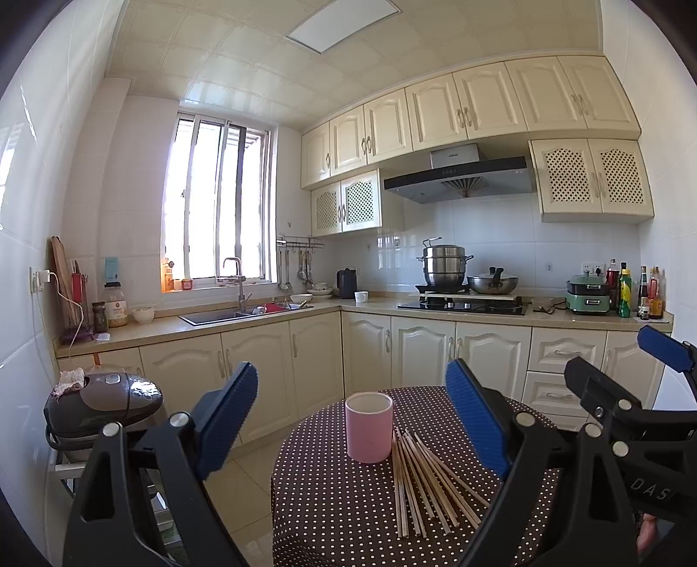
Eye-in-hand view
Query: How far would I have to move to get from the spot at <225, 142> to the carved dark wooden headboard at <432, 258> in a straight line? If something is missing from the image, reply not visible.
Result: not visible
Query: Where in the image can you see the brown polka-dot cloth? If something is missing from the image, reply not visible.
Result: <340, 502>
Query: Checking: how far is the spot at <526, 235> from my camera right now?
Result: Maybe 161 cm.
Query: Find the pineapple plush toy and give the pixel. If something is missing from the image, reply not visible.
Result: not visible
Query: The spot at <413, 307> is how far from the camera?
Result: About 167 cm.
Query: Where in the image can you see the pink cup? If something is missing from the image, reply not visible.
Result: <369, 426>
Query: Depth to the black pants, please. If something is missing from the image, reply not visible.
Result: not visible
